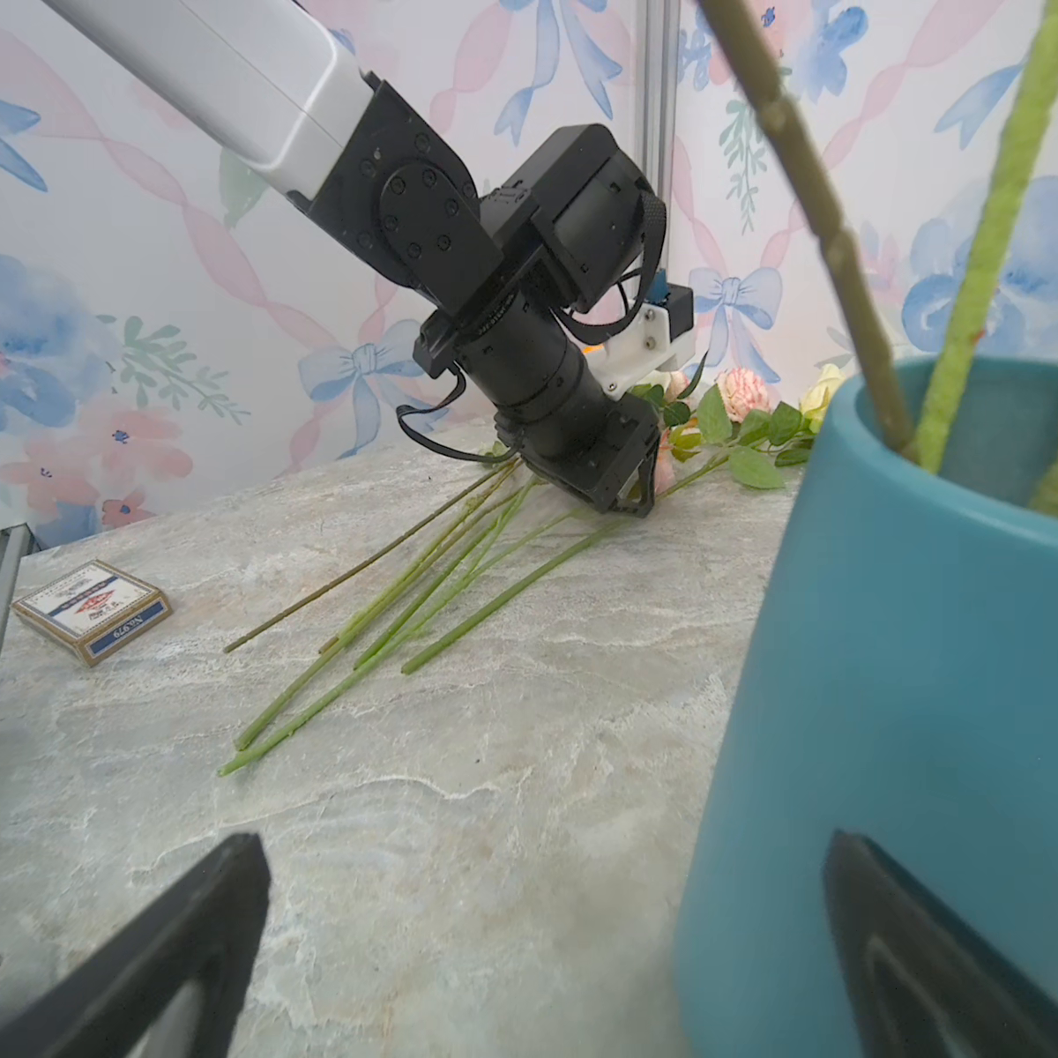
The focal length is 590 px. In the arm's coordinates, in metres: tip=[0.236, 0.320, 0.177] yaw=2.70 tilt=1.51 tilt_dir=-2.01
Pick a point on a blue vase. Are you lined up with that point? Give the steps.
Blue vase: pixel (1017, 681)
Going straight down, the gripper lands: below the picture
Gap right in the picture ≈ 0.070 m
Gap up in the picture ≈ 0.007 m
Picture right, in the arm's axes = (cos(yaw), sin(yaw)) = (cos(2.70), sin(2.70)) = (-0.904, 0.427)
Picture up, in the arm's axes = (-sin(yaw), cos(yaw)) = (-0.427, -0.904)
Move = gap right · picture right + gap up · picture up = 0.070 · (-0.904, 0.427) + 0.007 · (-0.427, -0.904) = (-0.066, 0.024) m
New position = tip + move = (0.236, 0.320) + (-0.066, 0.024) = (0.170, 0.344) m
Length of the move = √((-0.066)² + 0.024²) = 0.070 m
Lined up (within 0.02 m)? 0.070 ≥ 0.02, so no
